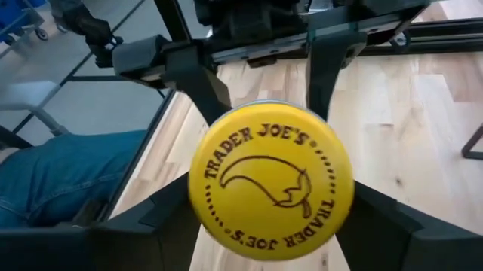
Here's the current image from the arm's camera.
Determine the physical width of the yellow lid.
4.8 cm
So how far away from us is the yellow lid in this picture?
7.0 cm
